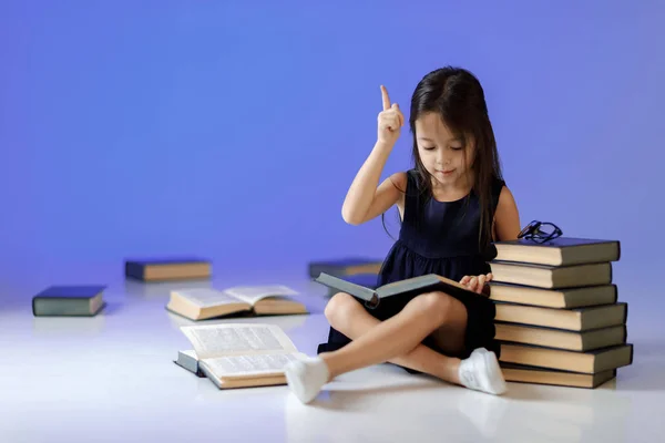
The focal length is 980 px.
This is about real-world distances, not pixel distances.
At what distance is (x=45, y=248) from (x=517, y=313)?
12.8ft

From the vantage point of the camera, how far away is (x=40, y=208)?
602 cm

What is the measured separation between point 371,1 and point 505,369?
14.0 feet

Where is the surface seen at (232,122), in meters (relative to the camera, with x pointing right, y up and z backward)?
(-0.66, 0.66, -6.46)

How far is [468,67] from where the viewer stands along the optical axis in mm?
6207

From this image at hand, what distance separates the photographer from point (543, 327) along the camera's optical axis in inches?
102

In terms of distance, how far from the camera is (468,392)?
2549 millimetres

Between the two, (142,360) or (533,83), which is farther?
(533,83)

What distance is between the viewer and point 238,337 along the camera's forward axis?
9.41 feet

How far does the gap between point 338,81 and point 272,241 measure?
118 centimetres

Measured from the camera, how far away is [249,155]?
6469 mm

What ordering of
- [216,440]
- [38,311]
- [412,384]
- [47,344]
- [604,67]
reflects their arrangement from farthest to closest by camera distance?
1. [604,67]
2. [38,311]
3. [47,344]
4. [412,384]
5. [216,440]

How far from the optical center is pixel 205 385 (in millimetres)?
2637

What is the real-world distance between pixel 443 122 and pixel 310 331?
1015 millimetres

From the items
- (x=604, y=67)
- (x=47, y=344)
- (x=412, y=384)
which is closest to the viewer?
(x=412, y=384)

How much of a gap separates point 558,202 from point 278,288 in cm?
255

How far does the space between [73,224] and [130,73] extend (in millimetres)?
1027

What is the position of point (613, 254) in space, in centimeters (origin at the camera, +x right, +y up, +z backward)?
(78, -9, -270)

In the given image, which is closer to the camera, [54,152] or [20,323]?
[20,323]

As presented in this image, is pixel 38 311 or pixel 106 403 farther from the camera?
pixel 38 311

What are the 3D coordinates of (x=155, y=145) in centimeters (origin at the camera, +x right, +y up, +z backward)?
(-113, 49, -627)

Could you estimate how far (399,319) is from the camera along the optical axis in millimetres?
2592

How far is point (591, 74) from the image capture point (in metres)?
6.01
